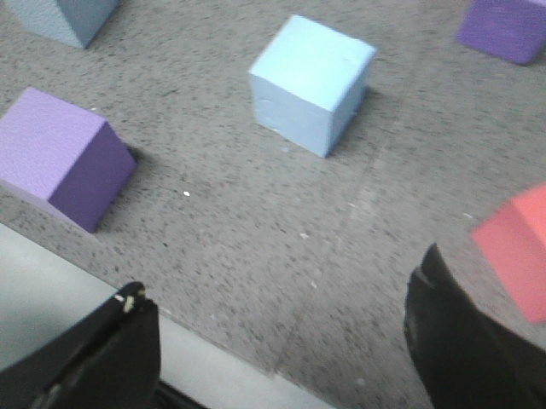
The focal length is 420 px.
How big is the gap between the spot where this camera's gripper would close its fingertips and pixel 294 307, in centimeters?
15.8

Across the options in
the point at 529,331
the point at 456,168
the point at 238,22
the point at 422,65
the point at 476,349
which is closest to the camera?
the point at 476,349

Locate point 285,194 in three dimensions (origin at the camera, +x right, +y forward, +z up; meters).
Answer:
(0.011, 0.301, 0.000)

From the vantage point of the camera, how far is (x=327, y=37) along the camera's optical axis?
28.2cm

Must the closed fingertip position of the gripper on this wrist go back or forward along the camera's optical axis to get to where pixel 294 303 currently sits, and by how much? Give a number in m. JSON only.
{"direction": "forward", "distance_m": 0.154}

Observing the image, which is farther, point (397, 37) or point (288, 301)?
point (397, 37)

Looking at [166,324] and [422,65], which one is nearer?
[166,324]

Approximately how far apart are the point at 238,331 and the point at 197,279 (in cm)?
4.3

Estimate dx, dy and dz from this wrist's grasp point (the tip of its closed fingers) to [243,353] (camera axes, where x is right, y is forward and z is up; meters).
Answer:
(-0.019, 0.142, -0.065)

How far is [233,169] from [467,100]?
0.622 feet

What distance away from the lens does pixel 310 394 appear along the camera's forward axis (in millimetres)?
250

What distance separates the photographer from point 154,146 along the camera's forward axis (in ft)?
1.045

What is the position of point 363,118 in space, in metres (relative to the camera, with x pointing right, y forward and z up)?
(0.072, 0.325, 0.059)

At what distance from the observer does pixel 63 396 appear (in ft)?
0.229

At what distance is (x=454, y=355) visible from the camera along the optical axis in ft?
0.288

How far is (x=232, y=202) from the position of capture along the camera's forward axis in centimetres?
29.9

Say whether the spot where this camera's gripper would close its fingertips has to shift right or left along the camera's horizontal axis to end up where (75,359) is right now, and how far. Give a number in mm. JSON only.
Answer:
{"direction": "left", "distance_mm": 38}

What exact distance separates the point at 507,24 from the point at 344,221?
19.5 cm

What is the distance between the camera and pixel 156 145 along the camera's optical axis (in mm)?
319

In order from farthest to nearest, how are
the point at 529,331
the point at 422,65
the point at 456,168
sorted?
the point at 422,65 > the point at 456,168 > the point at 529,331

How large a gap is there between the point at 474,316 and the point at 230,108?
0.271 m

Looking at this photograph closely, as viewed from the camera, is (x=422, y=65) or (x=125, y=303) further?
(x=422, y=65)

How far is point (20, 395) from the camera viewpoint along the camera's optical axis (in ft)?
0.215

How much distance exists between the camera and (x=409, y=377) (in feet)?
0.823

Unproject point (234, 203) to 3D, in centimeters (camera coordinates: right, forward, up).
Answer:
(-2.6, 29.9, -0.6)

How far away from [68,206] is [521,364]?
0.251 m

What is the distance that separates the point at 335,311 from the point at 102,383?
20.1 centimetres
